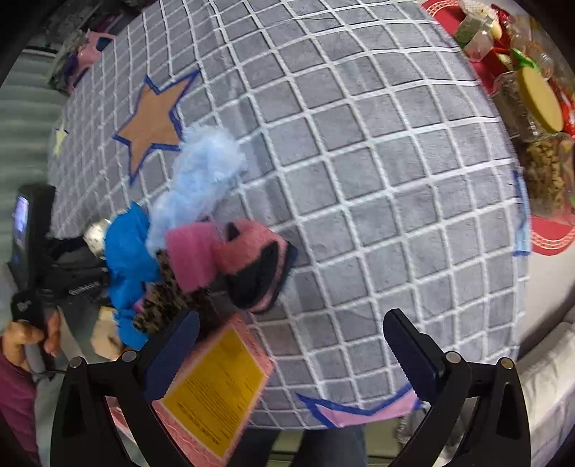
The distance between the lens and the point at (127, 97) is 0.194 m.
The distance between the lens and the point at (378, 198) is 0.163 m.
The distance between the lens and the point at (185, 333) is 0.091 m.
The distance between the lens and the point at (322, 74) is 0.150 m.
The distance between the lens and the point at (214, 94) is 0.173 m.
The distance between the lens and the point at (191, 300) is 0.149 m.
